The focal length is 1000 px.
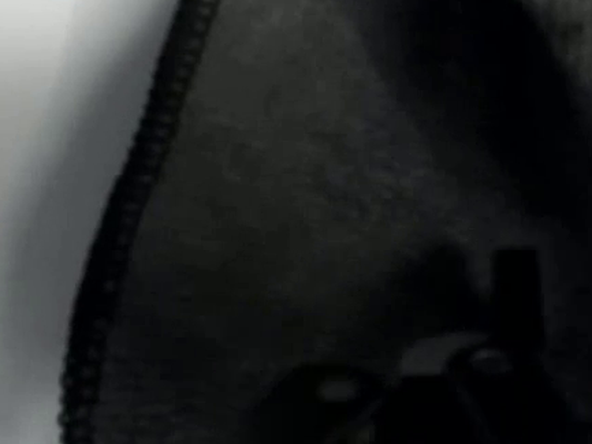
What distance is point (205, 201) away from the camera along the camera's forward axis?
162 millimetres

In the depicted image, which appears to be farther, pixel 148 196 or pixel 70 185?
pixel 70 185

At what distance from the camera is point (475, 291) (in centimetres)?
16.7

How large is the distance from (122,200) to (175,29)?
0.090ft

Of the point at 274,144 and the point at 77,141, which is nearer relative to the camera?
the point at 274,144

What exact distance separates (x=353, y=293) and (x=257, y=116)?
3.2 centimetres

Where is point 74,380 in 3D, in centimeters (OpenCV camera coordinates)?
(-3.2, 2.4, 16.1)

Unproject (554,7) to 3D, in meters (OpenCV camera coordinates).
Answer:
(0.036, -0.031, 0.138)

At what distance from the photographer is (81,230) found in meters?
0.186

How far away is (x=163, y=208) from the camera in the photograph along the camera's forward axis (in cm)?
16.1

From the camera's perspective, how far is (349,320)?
166 mm

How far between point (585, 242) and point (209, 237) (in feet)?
0.196

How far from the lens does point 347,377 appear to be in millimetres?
121

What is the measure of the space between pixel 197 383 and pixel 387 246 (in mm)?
37

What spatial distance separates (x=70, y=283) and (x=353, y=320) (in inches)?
2.06

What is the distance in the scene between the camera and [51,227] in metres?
0.186

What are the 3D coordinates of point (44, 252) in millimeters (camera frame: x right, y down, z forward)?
(-43, 5, 186)

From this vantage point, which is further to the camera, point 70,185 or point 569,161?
point 70,185

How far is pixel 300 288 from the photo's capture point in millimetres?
165

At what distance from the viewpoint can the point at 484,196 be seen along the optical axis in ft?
0.537
